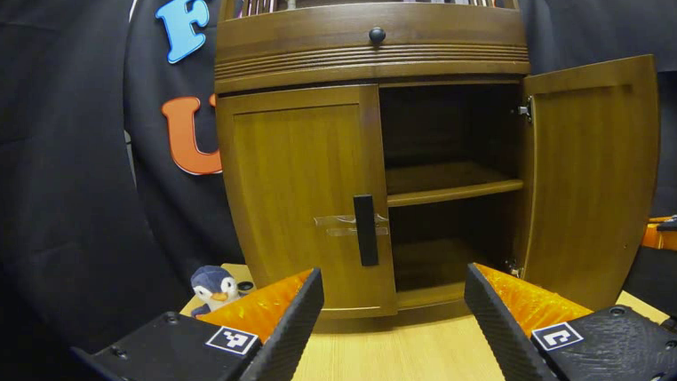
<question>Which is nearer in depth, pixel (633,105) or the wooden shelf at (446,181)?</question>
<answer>pixel (633,105)</answer>
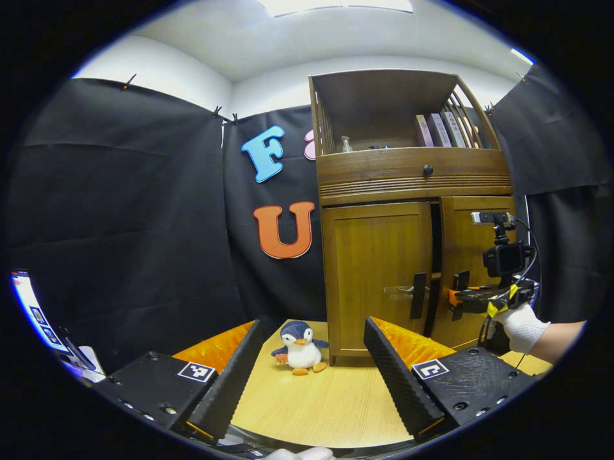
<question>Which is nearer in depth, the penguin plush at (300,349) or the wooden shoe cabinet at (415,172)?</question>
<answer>the wooden shoe cabinet</answer>
